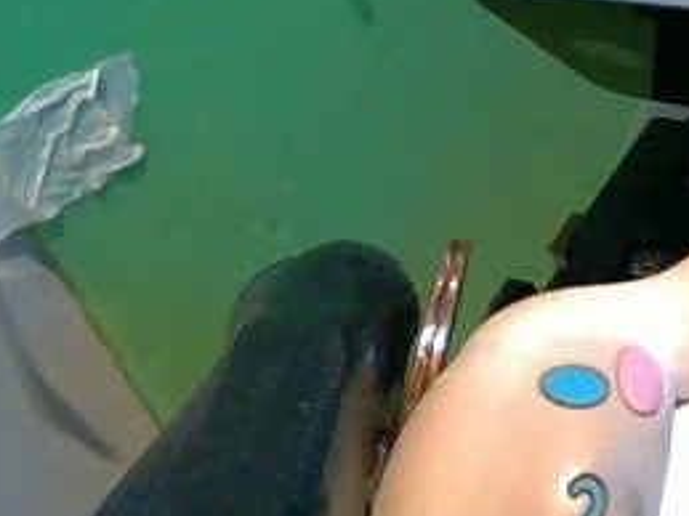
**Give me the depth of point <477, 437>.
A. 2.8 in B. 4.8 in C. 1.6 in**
A. 2.8 in

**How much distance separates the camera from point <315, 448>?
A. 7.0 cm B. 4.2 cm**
A. 7.0 cm

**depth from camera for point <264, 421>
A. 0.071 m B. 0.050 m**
A. 0.071 m

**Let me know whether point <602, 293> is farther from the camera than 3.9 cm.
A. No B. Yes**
B. Yes

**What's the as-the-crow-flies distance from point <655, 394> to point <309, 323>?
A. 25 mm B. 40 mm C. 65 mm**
A. 25 mm

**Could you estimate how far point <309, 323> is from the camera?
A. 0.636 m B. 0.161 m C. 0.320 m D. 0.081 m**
D. 0.081 m

